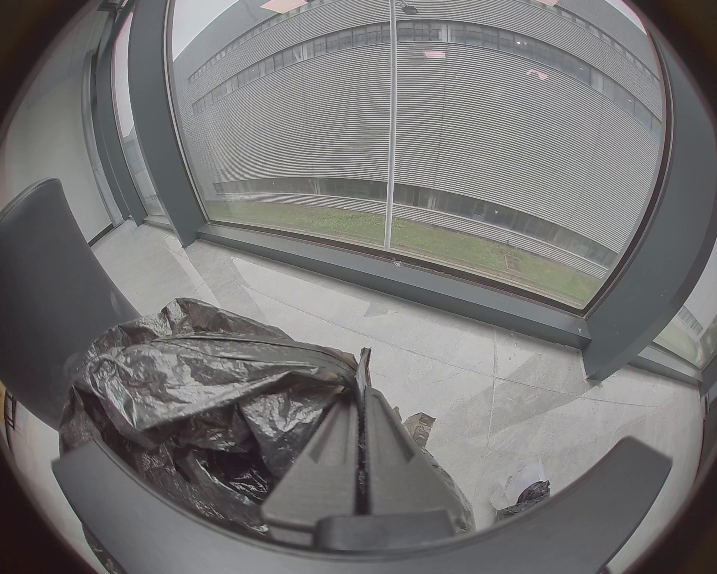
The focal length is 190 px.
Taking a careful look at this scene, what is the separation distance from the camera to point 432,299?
40.0 centimetres

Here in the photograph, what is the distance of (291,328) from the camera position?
388mm

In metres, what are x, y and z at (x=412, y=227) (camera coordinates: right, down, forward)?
(0.119, -0.134, 0.408)

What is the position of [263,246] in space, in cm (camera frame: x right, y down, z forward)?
(-28.8, -12.6, 54.4)

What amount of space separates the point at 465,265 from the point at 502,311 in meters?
0.132

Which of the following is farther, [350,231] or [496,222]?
[350,231]

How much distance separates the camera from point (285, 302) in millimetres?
441

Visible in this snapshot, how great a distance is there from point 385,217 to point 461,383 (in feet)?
1.215

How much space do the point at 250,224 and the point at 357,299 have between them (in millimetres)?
508

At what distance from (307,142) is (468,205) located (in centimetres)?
36.9

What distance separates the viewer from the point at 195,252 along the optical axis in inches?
25.11

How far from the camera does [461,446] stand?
0.721 feet

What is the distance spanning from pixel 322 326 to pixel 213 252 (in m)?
0.567

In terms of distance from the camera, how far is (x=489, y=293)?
0.372 m

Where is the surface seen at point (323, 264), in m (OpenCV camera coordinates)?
(-0.089, -0.059, 0.478)

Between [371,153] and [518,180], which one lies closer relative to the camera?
[518,180]

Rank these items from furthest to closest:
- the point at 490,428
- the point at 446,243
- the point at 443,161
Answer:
the point at 446,243
the point at 443,161
the point at 490,428

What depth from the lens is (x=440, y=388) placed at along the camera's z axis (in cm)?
29.0

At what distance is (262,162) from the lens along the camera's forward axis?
441mm

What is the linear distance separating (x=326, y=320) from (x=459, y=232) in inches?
13.25

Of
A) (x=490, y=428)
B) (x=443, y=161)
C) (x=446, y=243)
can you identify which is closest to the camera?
(x=490, y=428)

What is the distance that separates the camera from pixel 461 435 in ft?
0.759

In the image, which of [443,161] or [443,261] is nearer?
[443,161]
